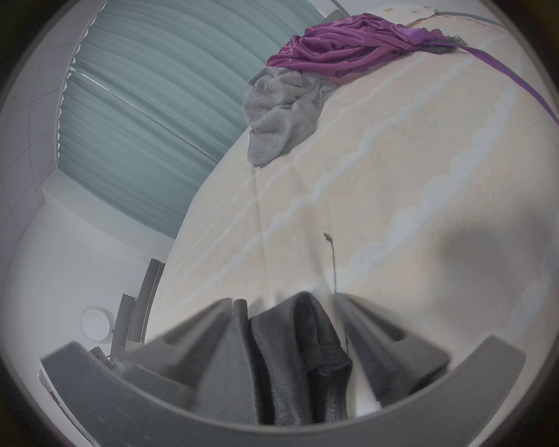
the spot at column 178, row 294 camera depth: 31.0 centimetres
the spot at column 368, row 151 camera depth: 10.6 centimetres
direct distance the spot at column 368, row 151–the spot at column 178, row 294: 44.8 centimetres
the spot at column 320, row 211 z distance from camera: 11.6 centimetres
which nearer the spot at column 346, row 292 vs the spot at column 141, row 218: The spot at column 346, row 292
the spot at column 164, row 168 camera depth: 139.6 centimetres
